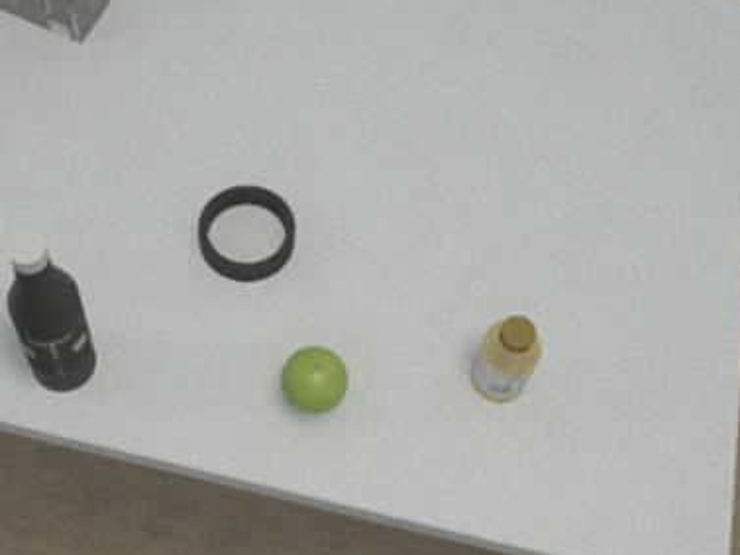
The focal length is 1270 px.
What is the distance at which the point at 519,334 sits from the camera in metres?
1.102

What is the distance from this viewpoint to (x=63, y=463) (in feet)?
6.090

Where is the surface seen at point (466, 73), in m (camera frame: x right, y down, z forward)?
(0.102, -0.216, 1.347)

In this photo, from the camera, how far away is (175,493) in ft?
6.078

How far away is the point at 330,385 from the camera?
1125 millimetres

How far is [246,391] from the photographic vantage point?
117.0 centimetres

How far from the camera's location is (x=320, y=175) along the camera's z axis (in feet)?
4.191

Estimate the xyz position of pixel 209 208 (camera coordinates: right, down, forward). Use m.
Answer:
(-0.155, -0.066, 1.223)

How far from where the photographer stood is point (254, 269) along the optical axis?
1198mm

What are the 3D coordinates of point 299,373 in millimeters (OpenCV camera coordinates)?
(-62, 84, 1125)

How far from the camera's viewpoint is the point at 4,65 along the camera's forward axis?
130.4 centimetres

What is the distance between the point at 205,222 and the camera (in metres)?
1.216
